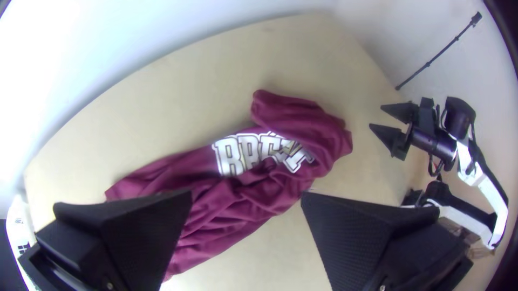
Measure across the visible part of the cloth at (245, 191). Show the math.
Real span ≈ 15.8 cm
Endpoints: (214, 143), (265, 221)
Span in pixels = √((265 - 214)² + (221 - 143)²) = 93 px
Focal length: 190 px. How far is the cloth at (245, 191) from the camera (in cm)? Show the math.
Distance = focal length × real span / span in pixels = 190 × 15.8 / 93 = 32.3 cm
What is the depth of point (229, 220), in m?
0.284
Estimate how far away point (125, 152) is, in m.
0.321
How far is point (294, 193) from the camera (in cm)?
29.8
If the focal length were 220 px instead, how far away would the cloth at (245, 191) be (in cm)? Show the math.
Distance = focal length × real span / span in pixels = 220 × 15.8 / 93 = 37.4 cm
